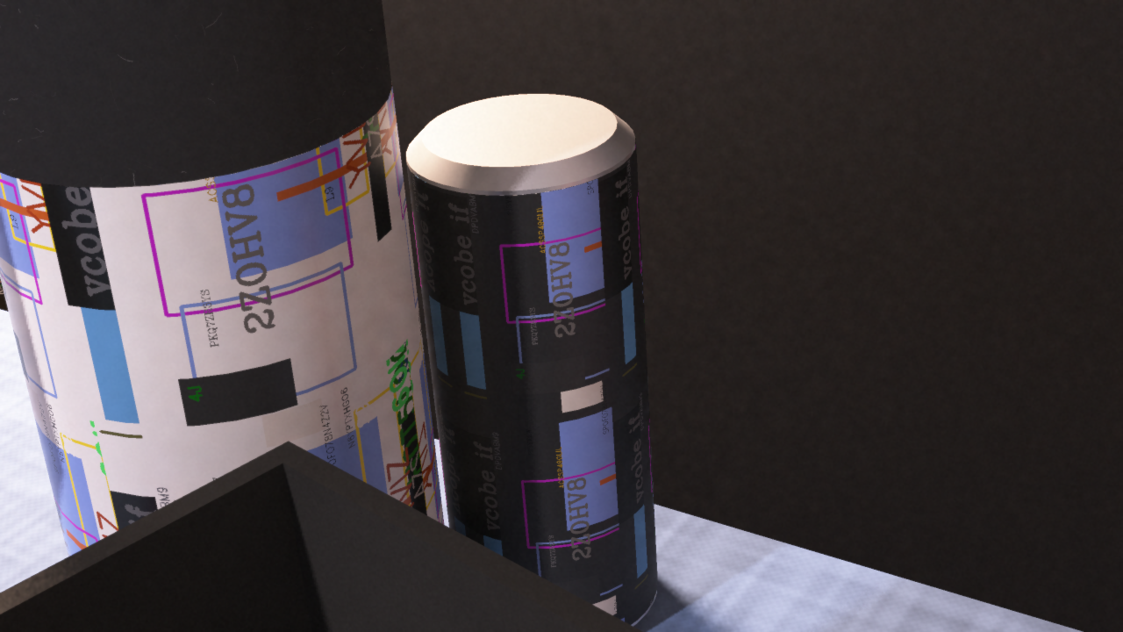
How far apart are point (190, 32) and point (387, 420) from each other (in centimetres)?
10.0

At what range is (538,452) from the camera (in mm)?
402

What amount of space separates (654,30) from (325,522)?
1.232 ft

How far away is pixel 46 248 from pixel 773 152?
0.348 m

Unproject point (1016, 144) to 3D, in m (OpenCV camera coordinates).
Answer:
(0.153, -0.058, 0.574)

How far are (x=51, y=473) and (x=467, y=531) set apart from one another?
0.102 m

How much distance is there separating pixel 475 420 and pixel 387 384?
41 millimetres

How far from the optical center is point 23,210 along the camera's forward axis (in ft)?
1.091

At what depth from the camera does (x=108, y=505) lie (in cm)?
36.1

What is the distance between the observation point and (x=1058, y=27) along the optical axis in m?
0.549

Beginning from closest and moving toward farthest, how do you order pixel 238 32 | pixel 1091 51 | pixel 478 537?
pixel 238 32 → pixel 478 537 → pixel 1091 51

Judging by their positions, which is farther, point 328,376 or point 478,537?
point 478,537

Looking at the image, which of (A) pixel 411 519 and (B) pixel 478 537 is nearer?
(A) pixel 411 519

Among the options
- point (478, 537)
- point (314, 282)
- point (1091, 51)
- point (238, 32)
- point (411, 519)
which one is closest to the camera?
point (411, 519)

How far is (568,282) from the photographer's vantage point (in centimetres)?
38.3

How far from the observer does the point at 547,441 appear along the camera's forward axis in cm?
40.0

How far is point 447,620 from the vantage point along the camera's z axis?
278 millimetres

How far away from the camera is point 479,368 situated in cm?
39.5

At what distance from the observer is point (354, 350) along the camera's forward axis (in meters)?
0.356

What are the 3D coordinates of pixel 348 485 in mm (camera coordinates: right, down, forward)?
(-36, 29, 290)

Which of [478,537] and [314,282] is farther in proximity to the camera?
[478,537]

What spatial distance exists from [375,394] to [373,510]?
84 millimetres

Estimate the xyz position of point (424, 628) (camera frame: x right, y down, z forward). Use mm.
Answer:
(-23, 52, 284)
